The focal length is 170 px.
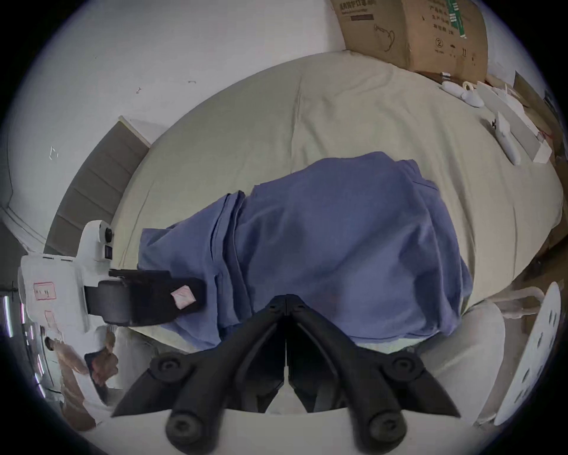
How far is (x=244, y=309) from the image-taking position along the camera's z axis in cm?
15.4

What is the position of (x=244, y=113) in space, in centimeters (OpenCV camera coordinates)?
(-10.9, -31.4, 38.3)

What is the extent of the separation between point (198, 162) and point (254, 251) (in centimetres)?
29.7

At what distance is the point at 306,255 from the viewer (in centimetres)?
14.9

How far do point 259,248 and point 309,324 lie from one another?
115 millimetres

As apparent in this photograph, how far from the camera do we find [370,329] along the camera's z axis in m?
0.106

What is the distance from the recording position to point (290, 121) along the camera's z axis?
27.9cm

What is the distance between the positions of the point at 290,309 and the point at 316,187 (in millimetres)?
122

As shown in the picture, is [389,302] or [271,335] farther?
[389,302]

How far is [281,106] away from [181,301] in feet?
1.357

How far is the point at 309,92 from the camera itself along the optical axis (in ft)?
1.047

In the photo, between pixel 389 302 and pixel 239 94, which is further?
pixel 239 94

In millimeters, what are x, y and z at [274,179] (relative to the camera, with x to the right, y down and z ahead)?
(-14, -67, 225)

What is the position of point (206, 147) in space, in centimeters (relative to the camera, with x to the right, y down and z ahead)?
(-19.6, -20.5, 36.7)

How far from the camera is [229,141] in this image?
32.9 centimetres

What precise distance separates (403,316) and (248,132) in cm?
39.0

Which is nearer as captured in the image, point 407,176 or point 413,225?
point 413,225

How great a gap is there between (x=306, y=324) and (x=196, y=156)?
43.9cm

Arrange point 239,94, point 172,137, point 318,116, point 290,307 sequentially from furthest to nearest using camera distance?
point 172,137 > point 239,94 > point 318,116 > point 290,307

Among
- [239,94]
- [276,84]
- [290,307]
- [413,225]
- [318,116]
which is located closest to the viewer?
[290,307]

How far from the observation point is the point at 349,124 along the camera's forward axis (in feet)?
0.739

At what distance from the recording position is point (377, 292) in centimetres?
10.9

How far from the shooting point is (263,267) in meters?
0.166
